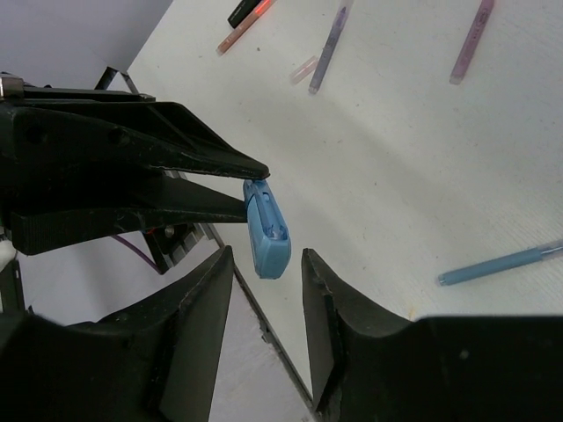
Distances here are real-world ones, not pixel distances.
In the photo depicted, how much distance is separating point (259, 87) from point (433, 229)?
297 millimetres

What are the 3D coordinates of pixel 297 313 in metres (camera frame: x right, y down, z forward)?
(0.018, 0.112, 0.396)

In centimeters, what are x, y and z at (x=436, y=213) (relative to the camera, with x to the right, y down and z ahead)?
(14.9, -0.3, 33.0)

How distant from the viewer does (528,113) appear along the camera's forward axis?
300 mm

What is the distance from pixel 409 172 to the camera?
1.145 feet

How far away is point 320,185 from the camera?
1.321ft

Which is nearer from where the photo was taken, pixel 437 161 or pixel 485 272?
pixel 485 272

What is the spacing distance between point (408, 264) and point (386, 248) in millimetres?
26

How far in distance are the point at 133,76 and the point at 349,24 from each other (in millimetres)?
437

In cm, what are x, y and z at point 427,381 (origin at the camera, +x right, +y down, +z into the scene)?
(1.4, 1.6, 3.2)

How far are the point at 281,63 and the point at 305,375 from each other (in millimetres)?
389

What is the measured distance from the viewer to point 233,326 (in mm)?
441

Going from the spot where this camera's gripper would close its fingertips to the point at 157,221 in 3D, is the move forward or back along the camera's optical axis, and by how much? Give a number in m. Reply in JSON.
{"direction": "forward", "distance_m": 0.043}

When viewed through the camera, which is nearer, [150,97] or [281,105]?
[150,97]

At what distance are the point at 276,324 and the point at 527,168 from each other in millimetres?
300

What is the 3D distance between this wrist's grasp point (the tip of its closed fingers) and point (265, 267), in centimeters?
0.6

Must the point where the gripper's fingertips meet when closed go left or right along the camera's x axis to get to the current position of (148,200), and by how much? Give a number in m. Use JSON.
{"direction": "left", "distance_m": 0.070}

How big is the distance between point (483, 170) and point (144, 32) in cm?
66.2

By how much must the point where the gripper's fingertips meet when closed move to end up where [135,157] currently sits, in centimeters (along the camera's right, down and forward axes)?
(-6.7, -4.6, 2.2)

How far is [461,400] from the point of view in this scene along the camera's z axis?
0.030m

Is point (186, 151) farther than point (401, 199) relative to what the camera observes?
No

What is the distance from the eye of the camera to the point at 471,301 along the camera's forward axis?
305mm

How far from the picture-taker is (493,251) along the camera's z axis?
301 millimetres

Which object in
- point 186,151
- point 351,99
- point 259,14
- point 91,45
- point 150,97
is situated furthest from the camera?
point 91,45

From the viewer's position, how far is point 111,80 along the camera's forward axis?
27.36 inches

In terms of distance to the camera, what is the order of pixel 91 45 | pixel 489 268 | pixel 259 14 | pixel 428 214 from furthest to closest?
pixel 91 45 > pixel 259 14 > pixel 428 214 > pixel 489 268

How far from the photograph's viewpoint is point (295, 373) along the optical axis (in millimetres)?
389
